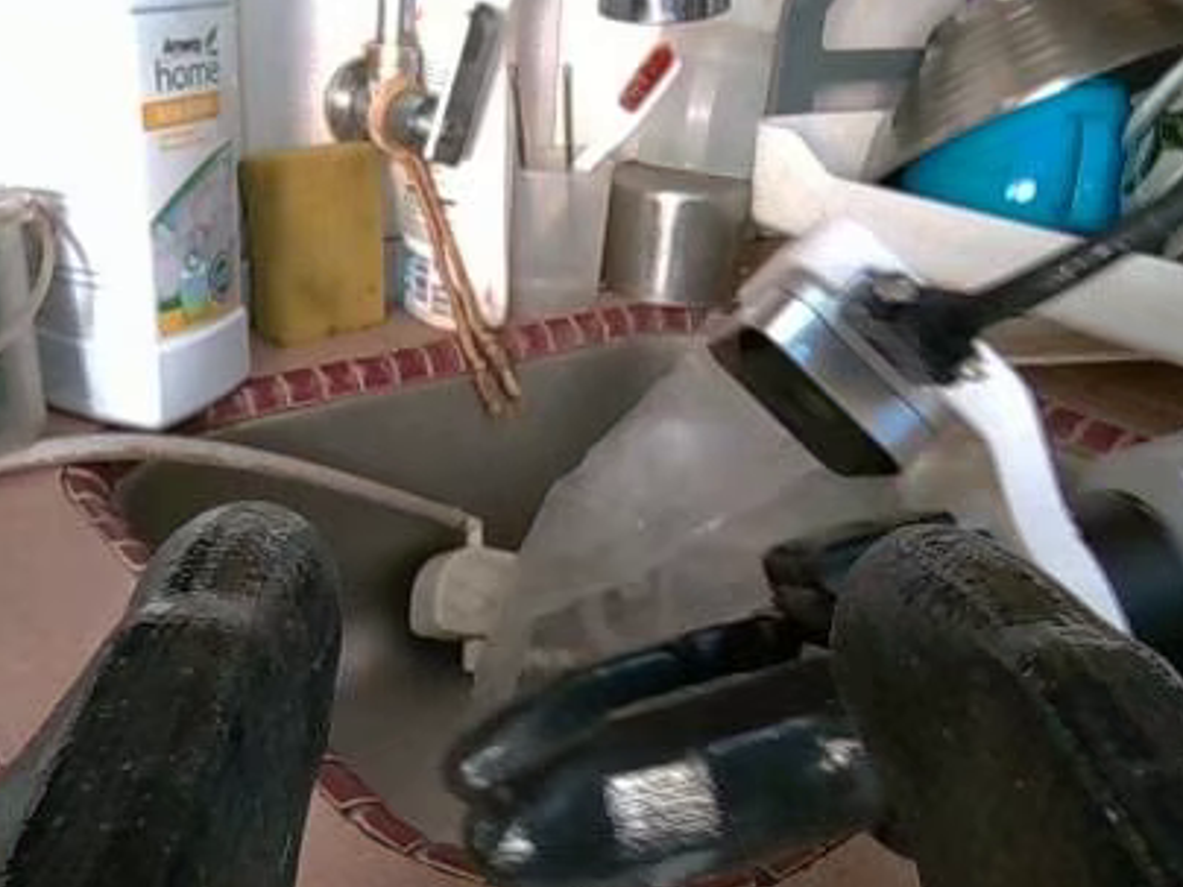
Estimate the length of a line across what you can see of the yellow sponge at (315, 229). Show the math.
Real size ≈ 8.9 cm
Edges: (308, 150), (325, 334)
Size in the image = √((325 − 308)² + (334 − 150)²) = 185 px
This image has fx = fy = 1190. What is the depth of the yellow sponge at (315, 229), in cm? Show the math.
Depth = focal length × real size ÷ size in the image = 1190 × 8.9 ÷ 185 = 57.2 cm
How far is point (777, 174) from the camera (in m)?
0.67
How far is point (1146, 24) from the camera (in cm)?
61.5
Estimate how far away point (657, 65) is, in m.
0.64
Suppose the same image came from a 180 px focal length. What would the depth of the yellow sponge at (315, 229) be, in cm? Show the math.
Depth = focal length × real size ÷ size in the image = 180 × 8.9 ÷ 185 = 8.7 cm
